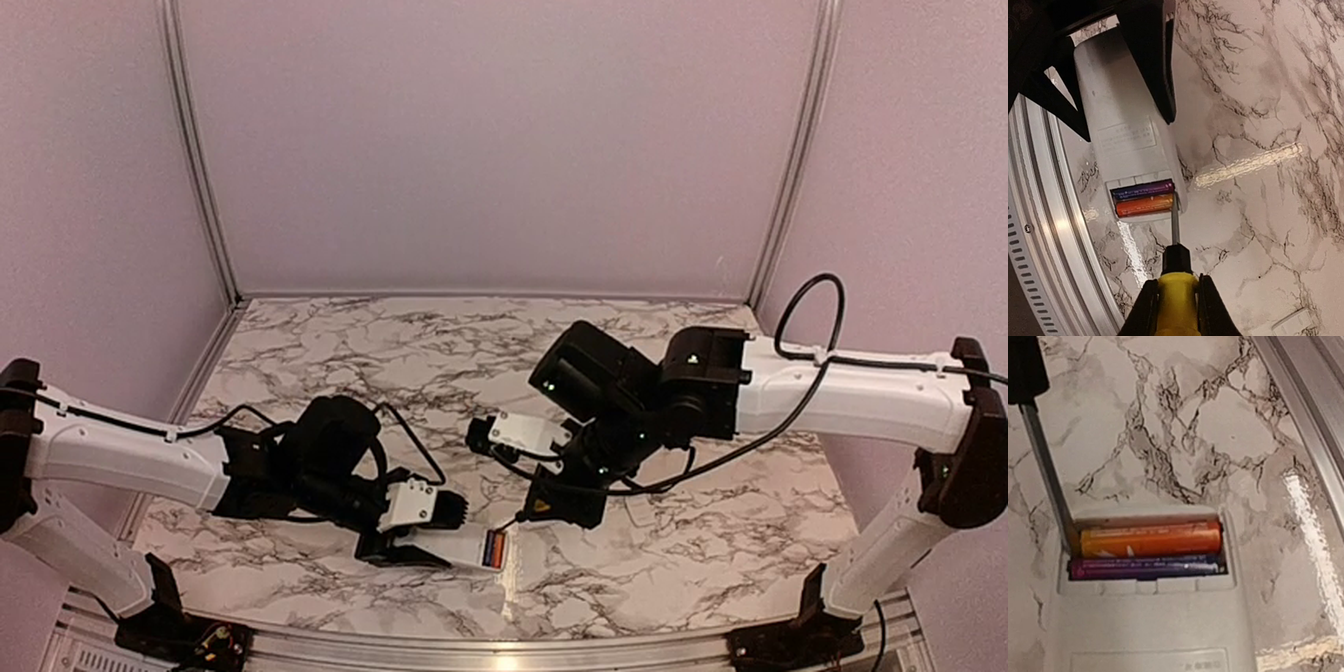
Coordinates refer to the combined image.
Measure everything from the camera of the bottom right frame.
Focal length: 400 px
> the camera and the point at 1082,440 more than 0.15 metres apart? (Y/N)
Y.
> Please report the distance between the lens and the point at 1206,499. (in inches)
About 8.3 inches.
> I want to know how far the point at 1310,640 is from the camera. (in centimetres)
About 17.0 centimetres.
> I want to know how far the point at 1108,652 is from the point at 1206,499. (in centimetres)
About 13.2 centimetres.
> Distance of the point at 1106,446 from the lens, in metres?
About 0.240 metres.
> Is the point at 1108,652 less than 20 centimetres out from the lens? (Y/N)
Y.
